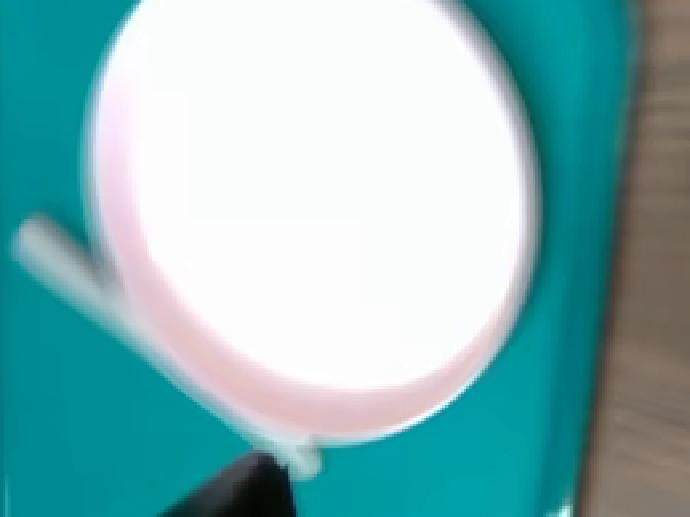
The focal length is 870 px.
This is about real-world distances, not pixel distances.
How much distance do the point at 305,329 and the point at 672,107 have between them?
0.546ft

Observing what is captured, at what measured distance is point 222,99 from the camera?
345 millimetres

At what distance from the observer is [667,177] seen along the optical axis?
0.270 meters

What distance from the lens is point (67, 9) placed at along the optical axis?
15.11 inches

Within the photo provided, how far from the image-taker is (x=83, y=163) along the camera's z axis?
15.72 inches

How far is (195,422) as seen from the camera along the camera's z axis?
1.320 ft

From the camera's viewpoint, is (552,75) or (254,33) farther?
(254,33)

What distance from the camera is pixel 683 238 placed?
0.892ft

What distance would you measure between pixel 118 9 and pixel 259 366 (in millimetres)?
156

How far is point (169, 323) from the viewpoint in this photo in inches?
14.68

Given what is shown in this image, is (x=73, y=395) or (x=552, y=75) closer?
(x=552, y=75)

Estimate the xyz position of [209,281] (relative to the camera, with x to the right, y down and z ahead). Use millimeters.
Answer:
(-52, 8, 367)

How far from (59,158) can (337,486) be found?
0.186m

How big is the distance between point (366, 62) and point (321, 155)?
41 millimetres

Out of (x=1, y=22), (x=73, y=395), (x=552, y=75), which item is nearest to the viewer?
(x=552, y=75)

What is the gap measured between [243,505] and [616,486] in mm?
252

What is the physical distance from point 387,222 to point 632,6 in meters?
0.117

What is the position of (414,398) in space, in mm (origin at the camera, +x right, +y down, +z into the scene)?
(26, 51, 322)

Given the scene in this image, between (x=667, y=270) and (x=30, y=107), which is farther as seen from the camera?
(x=30, y=107)

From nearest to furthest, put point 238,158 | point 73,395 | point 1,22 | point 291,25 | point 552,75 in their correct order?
point 552,75 → point 291,25 → point 238,158 → point 1,22 → point 73,395

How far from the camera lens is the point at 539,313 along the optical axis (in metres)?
0.301

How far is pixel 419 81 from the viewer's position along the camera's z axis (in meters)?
0.296

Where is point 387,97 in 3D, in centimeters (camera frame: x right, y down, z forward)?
(1.5, -5.7, 30.7)
